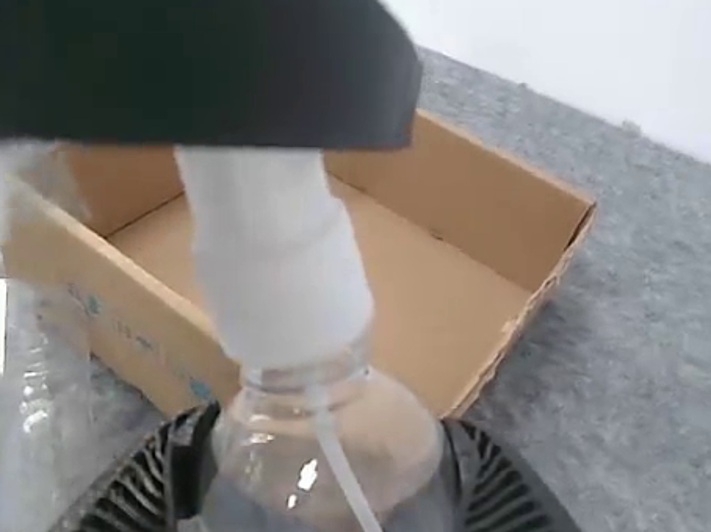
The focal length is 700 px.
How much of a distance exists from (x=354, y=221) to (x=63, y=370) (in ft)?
0.459

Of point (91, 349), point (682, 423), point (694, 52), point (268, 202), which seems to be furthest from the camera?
point (694, 52)

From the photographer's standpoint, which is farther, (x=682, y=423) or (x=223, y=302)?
(x=682, y=423)

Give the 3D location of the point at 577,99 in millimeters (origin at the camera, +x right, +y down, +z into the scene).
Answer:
(140, -105, 449)

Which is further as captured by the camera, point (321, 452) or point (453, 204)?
point (453, 204)

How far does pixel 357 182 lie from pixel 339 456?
0.247m

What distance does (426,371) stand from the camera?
26.5 centimetres

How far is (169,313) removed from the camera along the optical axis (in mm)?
192

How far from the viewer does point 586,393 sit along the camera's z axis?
0.277 m

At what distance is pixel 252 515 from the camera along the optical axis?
0.317ft

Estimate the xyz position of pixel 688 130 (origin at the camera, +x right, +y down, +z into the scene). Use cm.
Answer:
(20.2, -8.2, 43.1)

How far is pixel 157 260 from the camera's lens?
0.913ft

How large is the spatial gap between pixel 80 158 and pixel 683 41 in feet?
1.099

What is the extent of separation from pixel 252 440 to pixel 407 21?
417 millimetres

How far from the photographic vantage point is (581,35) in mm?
427

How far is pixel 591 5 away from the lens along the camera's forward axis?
415 mm

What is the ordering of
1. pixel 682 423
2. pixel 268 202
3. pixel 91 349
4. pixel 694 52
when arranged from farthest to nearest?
pixel 694 52 → pixel 682 423 → pixel 91 349 → pixel 268 202

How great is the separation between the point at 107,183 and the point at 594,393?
8.03 inches

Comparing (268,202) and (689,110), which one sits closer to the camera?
(268,202)

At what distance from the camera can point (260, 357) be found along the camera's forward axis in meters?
0.092

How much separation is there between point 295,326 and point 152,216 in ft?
0.726

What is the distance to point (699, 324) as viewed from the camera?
0.322 meters

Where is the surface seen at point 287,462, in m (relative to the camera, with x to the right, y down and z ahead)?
(-0.009, 0.027, 0.096)
